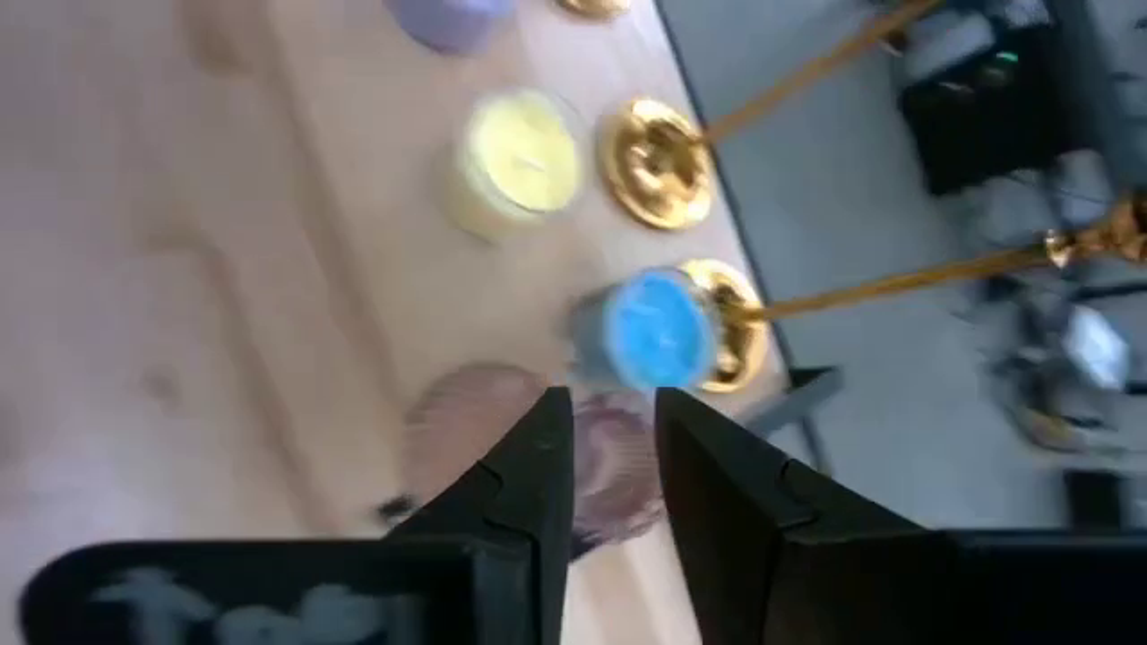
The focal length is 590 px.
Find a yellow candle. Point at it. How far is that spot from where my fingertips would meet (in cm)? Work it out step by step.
Where the fingertips would meet: pixel (627, 418), depth: about 10.9 cm
Yellow candle: pixel (520, 154), depth: about 21.8 cm
Forward = object depth - fingertip depth = 21.8 - 10.9 = 10.9 cm
Right of the fingertips: about -2.9 cm
Down from the fingertips: about -8.0 cm
Distance = sqrt(forward^2 + right^2 + down^2) = sqrt(10.9^2 + (-2.9)^2 + (-8.0)^2) = 13.8 cm
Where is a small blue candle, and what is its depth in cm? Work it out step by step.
Pixel: (642, 328)
Edge pixels: (575, 336), (715, 324)
Size in the image = sqrt((715 - 575)^2 + (336 - 324)^2) = 141 px
True size: about 5.9 cm
Depth = focal length * true size / size in the image = 590 * 5.9 / 141 = 24.7 cm
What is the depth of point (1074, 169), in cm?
229.0
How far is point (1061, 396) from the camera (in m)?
2.525
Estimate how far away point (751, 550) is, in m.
0.067
